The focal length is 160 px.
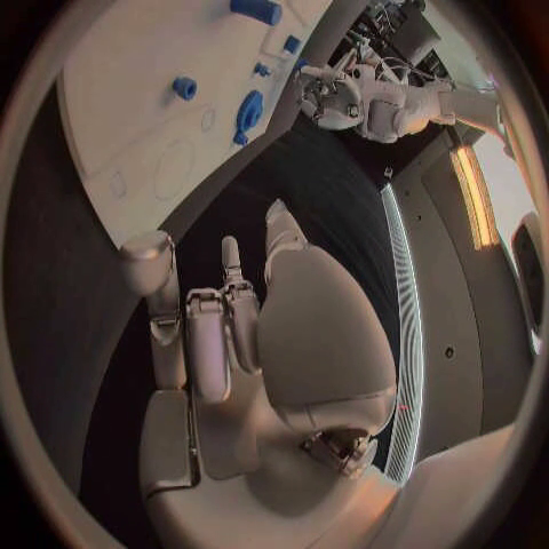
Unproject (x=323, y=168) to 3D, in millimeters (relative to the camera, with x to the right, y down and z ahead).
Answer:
(527, -835, 1338)

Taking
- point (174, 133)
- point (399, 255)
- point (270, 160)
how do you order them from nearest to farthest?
1. point (174, 133)
2. point (270, 160)
3. point (399, 255)

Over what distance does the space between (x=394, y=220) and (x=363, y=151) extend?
1136mm

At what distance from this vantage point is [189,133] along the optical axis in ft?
0.41

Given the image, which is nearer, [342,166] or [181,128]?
[181,128]

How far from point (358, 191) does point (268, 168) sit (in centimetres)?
123.7

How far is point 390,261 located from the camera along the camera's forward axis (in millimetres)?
1352

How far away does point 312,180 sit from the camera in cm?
116.7

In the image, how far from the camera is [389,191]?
197.5 cm

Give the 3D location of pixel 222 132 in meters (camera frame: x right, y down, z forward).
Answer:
(-0.069, -0.167, 0.183)

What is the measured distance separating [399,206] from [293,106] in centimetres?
219.1

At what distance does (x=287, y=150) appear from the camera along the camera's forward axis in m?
1.18

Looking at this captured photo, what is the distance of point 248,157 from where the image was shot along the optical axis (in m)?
0.38

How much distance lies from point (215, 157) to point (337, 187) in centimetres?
145.3

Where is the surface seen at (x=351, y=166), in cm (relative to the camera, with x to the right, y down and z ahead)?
(116.9, -123.2, 181.7)

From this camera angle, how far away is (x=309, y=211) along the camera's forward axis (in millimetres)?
998

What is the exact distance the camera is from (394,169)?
6.378 feet

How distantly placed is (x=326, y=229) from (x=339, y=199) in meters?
0.44

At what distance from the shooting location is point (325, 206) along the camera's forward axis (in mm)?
1105

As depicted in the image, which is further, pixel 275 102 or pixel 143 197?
pixel 275 102

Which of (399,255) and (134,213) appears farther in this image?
(399,255)

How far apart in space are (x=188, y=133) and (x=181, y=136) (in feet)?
0.03

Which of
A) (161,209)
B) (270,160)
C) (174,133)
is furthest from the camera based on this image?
(270,160)
